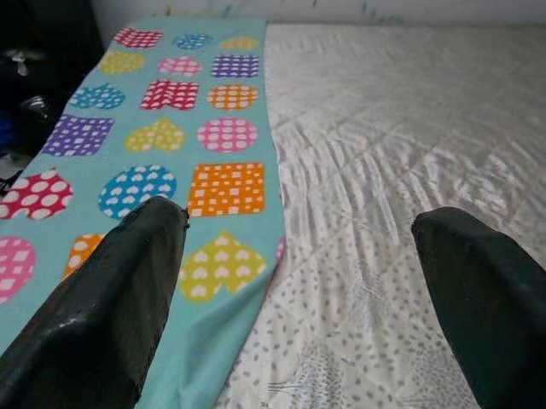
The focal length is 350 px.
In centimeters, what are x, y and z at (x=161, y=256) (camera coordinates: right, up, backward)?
(-2.6, -1.3, -8.1)

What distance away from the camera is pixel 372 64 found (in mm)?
1041

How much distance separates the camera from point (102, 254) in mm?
67

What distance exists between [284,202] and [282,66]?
0.557 metres

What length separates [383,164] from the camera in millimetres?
693

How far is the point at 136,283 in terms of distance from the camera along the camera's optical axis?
67mm

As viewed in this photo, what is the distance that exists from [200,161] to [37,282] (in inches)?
13.20

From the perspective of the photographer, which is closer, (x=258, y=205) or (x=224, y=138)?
(x=258, y=205)

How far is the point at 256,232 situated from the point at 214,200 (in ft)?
0.345

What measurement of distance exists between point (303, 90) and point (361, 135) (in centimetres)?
23.4

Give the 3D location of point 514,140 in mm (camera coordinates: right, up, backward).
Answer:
(533, 137, -769)

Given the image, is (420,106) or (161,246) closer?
(161,246)

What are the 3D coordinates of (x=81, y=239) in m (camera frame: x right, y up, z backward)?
(-0.300, -0.058, -0.545)

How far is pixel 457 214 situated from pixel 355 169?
606 millimetres

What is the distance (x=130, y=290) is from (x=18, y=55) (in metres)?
1.250

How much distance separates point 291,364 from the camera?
415mm

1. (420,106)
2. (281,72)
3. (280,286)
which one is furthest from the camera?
(281,72)

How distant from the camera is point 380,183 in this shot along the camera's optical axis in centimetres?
65.3

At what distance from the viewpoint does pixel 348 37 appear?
1.195 meters

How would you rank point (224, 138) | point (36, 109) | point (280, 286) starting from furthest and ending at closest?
1. point (36, 109)
2. point (224, 138)
3. point (280, 286)

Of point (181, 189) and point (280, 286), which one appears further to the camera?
point (181, 189)

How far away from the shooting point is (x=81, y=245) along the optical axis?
535 mm

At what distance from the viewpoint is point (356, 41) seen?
1171 millimetres
